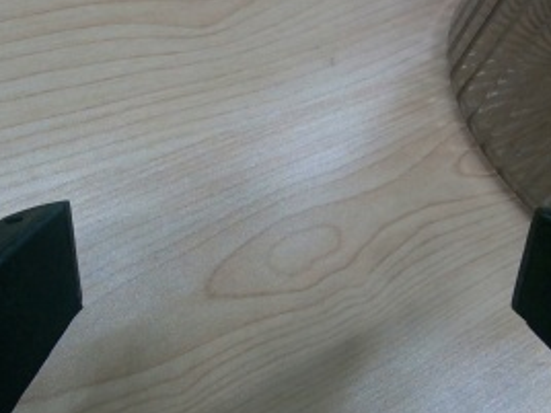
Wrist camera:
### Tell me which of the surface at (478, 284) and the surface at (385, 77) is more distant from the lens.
surface at (385, 77)

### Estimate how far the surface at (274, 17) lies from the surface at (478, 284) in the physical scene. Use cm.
12.4

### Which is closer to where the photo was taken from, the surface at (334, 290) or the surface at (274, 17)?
surface at (334, 290)

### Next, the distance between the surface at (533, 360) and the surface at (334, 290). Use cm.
6.1

